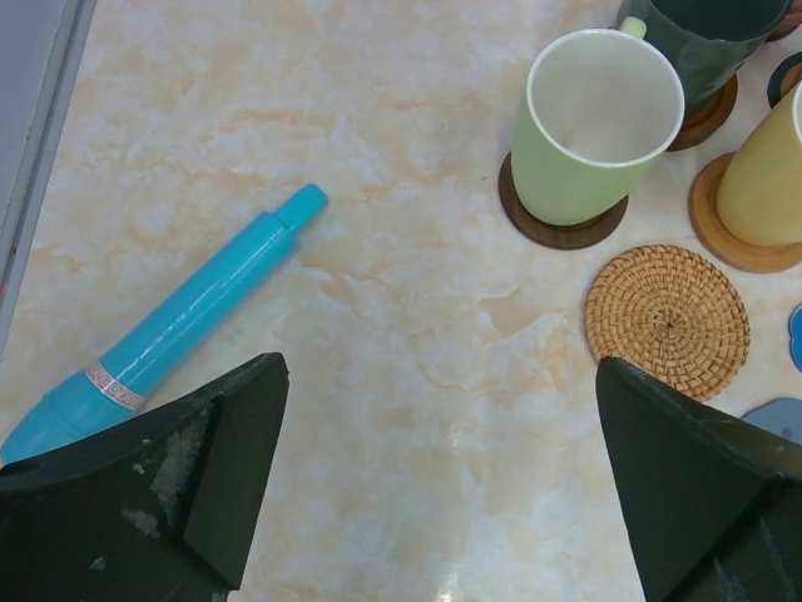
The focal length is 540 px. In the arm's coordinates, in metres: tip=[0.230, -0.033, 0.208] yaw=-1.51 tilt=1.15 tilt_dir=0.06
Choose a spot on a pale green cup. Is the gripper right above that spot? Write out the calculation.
Pale green cup: at (599, 118)
Going straight down, the gripper lands at: (432, 420)
Error right in the picture ≈ 0.102 m
Error up in the picture ≈ 0.179 m
Picture right, in the arm's axes = (cos(yaw), sin(yaw)) = (cos(-1.51), sin(-1.51)) = (0.061, -0.998)
Picture up, in the arm's axes = (-sin(yaw), cos(yaw)) = (0.998, 0.061)
Move = error right × picture right + error up × picture up = 0.102 × (0.061, -0.998) + 0.179 × (0.998, 0.061) = (0.185, -0.091) m
Target = tip + move = (0.230, -0.033) + (0.185, -0.091) = (0.415, -0.124) m
Distance to move = √(0.185² + (-0.091)²) = 0.206 m
Lined up (within 0.02 m)? 0.206 ≥ 0.02, so no
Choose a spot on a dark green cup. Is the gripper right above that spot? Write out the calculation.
Dark green cup: at (707, 31)
Going straight down, the gripper lands at: (432, 420)
Error right in the picture ≈ 0.154 m
Error up in the picture ≈ 0.208 m
Picture right, in the arm's axes = (cos(yaw), sin(yaw)) = (cos(-1.51), sin(-1.51)) = (0.061, -0.998)
Picture up, in the arm's axes = (-sin(yaw), cos(yaw)) = (0.998, 0.061)
Move = error right × picture right + error up × picture up = 0.154 × (0.061, -0.998) + 0.208 × (0.998, 0.061) = (0.217, -0.141) m
Target = tip + move = (0.230, -0.033) + (0.217, -0.141) = (0.447, -0.174) m
Distance to move = √(0.217² + (-0.141)²) = 0.259 m
Lined up (within 0.02 m)? 0.259 ≥ 0.02, so no
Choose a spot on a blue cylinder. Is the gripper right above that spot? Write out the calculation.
Blue cylinder: at (98, 398)
Going straight down, the gripper lands at: (432, 420)
Error right in the picture ≈ -0.186 m
Error up in the picture ≈ 0.007 m
Picture right, in the arm's axes = (cos(yaw), sin(yaw)) = (cos(-1.51), sin(-1.51)) = (0.061, -0.998)
Picture up, in the arm's axes = (-sin(yaw), cos(yaw)) = (0.998, 0.061)
Move = error right × picture right + error up × picture up = -0.186 × (0.061, -0.998) + 0.007 × (0.998, 0.061) = (-0.004, 0.186) m
Target = tip + move = (0.230, -0.033) + (-0.004, 0.186) = (0.226, 0.153) m
Distance to move = √((-0.004)² + 0.186²) = 0.186 m
Lined up (within 0.02 m)? 0.186 ≥ 0.02, so no
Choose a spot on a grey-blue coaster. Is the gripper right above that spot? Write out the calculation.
Grey-blue coaster: at (788, 417)
Going straight down, the gripper lands at: (432, 420)
Error right in the picture ≈ 0.227 m
Error up in the picture ≈ 0.002 m
Picture right, in the arm's axes = (cos(yaw), sin(yaw)) = (cos(-1.51), sin(-1.51)) = (0.061, -0.998)
Picture up, in the arm's axes = (-sin(yaw), cos(yaw)) = (0.998, 0.061)
Move = error right × picture right + error up × picture up = 0.227 × (0.061, -0.998) + 0.002 × (0.998, 0.061) = (0.016, -0.226) m
Target = tip + move = (0.230, -0.033) + (0.016, -0.226) = (0.246, -0.259) m
Distance to move = √(0.016² + (-0.226)²) = 0.227 m
Lined up (within 0.02 m)? 0.227 ≥ 0.02, so no
